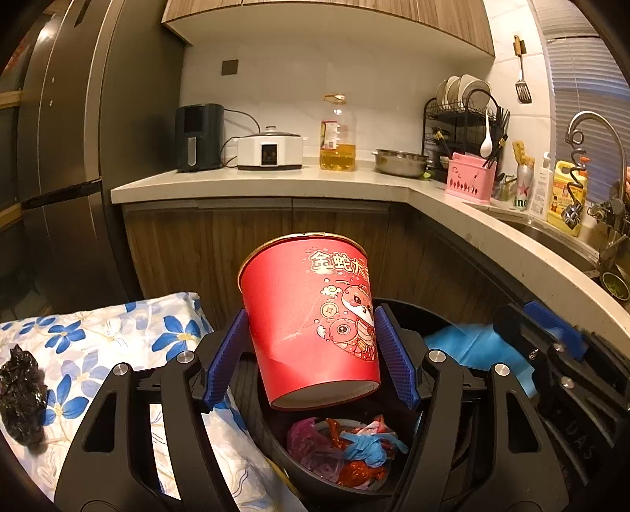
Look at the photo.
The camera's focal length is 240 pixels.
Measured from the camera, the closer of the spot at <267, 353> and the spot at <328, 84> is the spot at <267, 353>.
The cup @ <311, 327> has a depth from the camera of 0.096 m.
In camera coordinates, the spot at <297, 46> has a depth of 0.881 m.
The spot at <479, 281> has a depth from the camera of 0.371 m.
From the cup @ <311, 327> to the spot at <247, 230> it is 0.637 m.
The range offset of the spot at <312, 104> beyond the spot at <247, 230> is 0.325 m.
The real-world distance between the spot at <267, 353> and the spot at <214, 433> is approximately 0.182 m.
